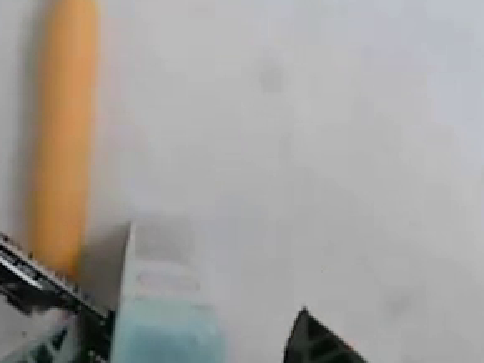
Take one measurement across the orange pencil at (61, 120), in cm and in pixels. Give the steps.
Actual span ≈ 1.1 cm
Opposite edges: (38, 119), (91, 123)
Apparent span = √((91 - 38)² + (123 - 119)²) = 53 px
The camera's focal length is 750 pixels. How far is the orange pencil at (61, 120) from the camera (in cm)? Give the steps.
Depth = focal length × actual span / apparent span = 750 × 1.1 / 53 = 15.6 cm
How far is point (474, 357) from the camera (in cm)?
16.7
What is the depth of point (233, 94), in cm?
15.7
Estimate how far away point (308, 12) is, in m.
0.154
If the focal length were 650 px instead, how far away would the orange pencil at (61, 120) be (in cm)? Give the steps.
Depth = focal length × actual span / apparent span = 650 × 1.1 / 53 = 13.5 cm
